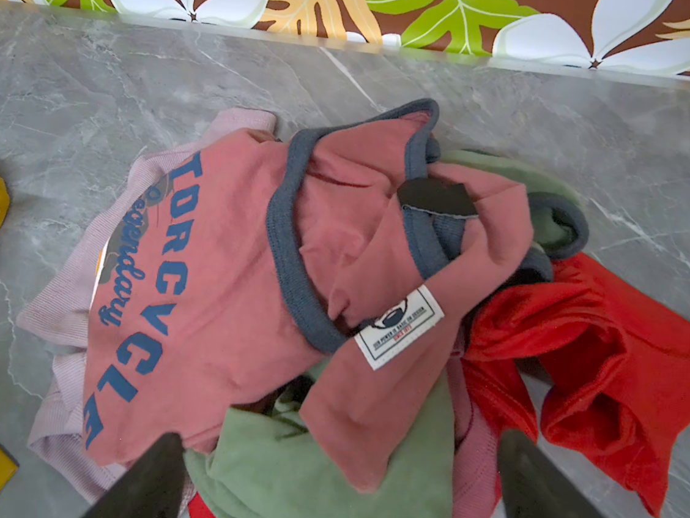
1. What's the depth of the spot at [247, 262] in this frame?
The depth of the spot at [247, 262] is 23.7 cm.
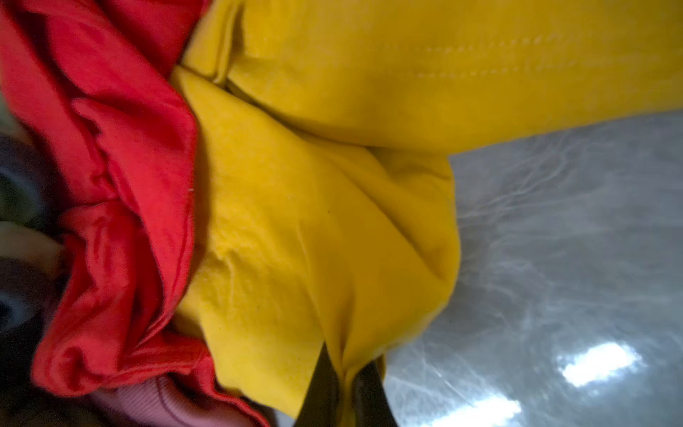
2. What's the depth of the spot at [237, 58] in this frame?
The depth of the spot at [237, 58] is 9.9 cm.
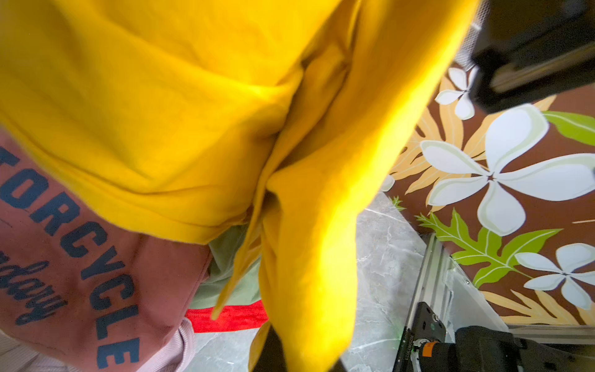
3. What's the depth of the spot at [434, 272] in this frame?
The depth of the spot at [434, 272] is 50.2 cm.
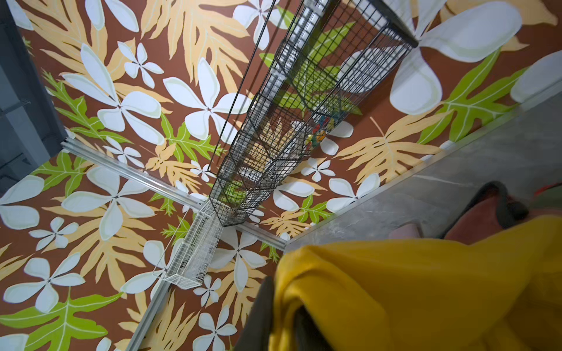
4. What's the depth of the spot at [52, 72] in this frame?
The depth of the spot at [52, 72] is 51.5 cm.
